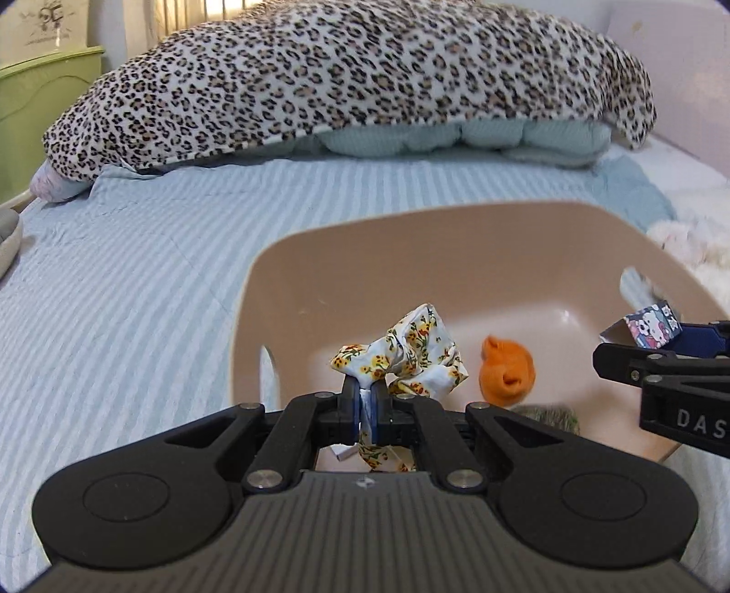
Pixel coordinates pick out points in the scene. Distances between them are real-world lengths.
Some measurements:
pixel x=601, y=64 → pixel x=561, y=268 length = 581 millimeters
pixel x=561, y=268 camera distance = 280 millimeters
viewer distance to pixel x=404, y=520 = 49 millimeters
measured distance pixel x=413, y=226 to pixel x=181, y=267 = 292 millimeters
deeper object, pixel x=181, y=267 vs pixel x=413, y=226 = Pixel x=181, y=267
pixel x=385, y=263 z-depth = 243 millimeters
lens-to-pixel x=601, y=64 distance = 453 millimeters
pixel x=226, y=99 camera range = 549 millimeters
